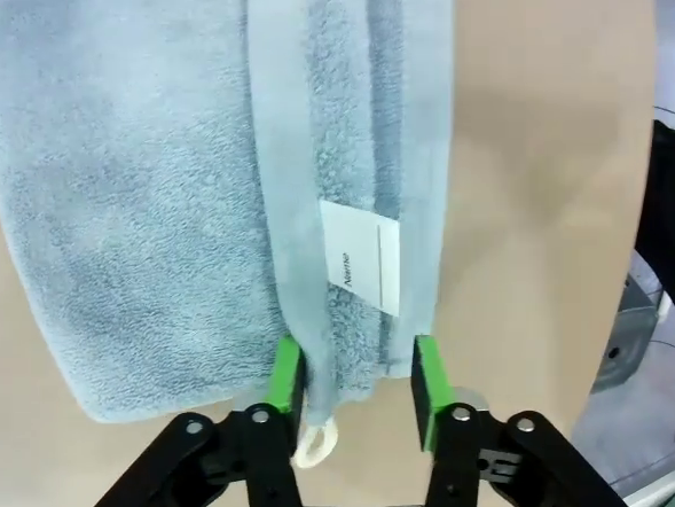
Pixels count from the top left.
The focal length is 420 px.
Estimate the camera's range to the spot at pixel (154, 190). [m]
Approximately 0.129 m.
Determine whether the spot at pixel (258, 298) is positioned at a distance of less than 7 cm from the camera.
No.
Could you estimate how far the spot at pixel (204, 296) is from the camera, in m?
Approximately 0.148 m.
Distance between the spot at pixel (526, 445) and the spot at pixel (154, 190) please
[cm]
Approximately 13.4 cm.
